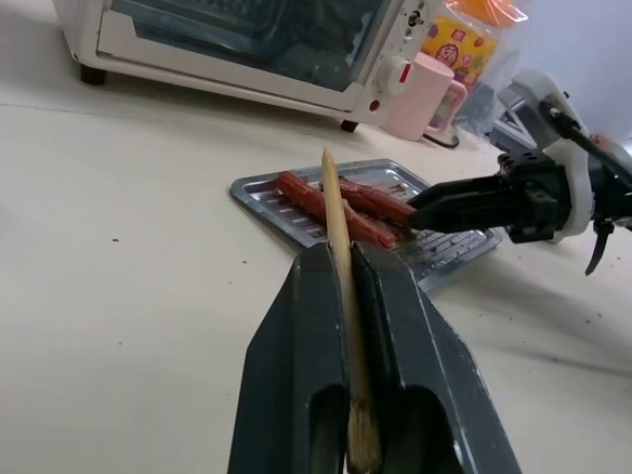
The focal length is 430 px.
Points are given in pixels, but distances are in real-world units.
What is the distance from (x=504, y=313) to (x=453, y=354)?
0.250 meters

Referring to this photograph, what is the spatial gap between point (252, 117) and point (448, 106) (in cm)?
30.2

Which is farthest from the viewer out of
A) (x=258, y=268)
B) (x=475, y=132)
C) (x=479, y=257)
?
(x=475, y=132)

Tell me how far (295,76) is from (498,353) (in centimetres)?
29.0

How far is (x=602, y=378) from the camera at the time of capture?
271mm

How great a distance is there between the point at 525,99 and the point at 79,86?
0.330m

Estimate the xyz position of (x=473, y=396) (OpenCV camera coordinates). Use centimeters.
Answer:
(2.3, 2.3, 6.1)

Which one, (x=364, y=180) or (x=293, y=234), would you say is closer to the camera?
(x=293, y=234)

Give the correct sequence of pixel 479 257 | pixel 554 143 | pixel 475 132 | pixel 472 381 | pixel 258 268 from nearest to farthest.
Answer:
pixel 472 381
pixel 258 268
pixel 554 143
pixel 479 257
pixel 475 132

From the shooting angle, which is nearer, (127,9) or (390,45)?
(127,9)

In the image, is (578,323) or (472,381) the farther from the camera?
(578,323)

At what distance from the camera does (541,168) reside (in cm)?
28.1

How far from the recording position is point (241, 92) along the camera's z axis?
0.365m

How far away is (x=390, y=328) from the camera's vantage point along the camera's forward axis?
0.215 ft

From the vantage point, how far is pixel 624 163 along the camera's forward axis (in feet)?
0.902

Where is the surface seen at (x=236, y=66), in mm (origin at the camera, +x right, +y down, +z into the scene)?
(-68, -144, 352)

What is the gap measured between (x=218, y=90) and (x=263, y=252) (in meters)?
0.186

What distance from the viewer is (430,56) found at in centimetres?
64.0

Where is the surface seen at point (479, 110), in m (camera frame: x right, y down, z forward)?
(0.266, -0.206, 0.686)

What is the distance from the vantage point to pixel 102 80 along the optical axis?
330 millimetres

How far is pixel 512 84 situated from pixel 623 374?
214 mm

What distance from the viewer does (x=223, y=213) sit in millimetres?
251

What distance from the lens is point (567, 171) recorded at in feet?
0.921
